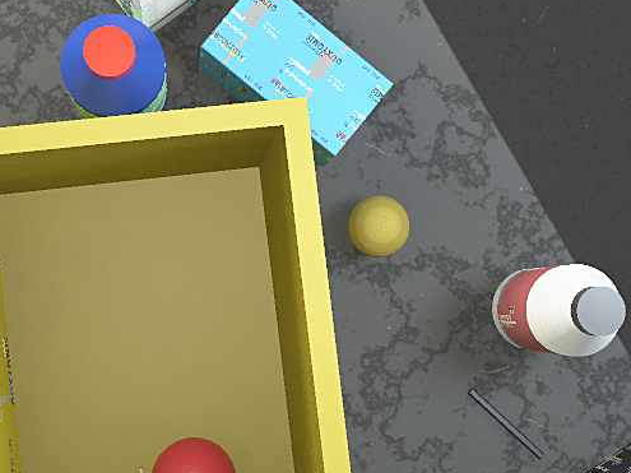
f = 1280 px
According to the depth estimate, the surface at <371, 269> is 90.2 cm from the camera.
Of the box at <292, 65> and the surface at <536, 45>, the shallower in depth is the box at <292, 65>.
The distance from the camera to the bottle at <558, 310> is 78.6 cm.
